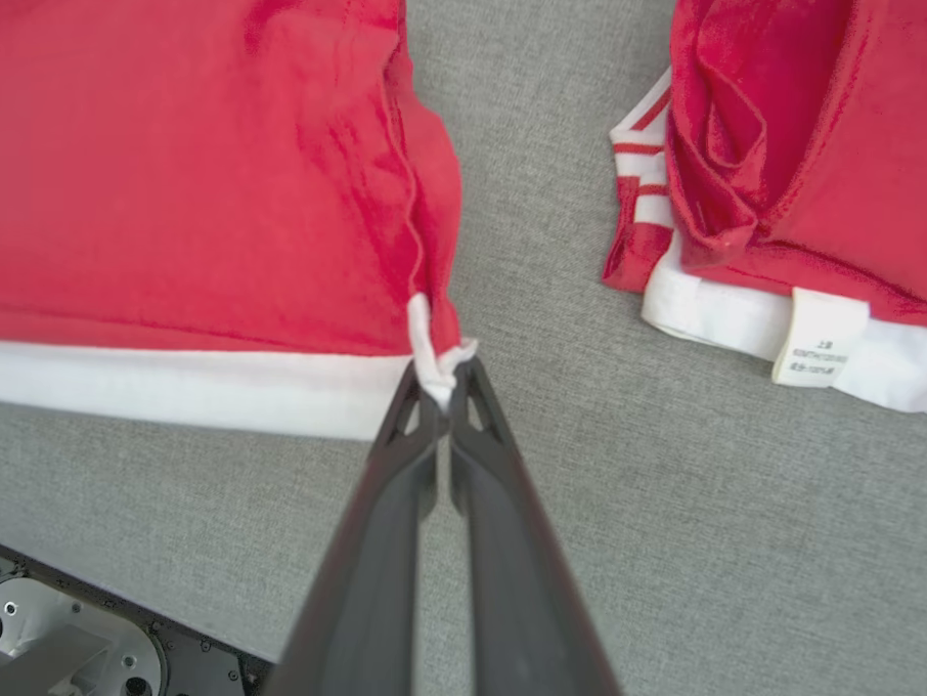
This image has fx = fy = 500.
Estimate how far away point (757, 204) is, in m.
0.14
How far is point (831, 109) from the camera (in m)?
0.13
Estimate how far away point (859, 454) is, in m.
0.17
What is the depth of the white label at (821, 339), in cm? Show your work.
Real size ~ 3.0 cm
Edge pixels: (809, 385), (833, 295)
Size in the image = sqrt((833 - 809)**2 + (385 - 295)**2) = 93 px
Depth = focal length * real size / size in the image = 500 * 3.0 / 93 = 16.1 cm
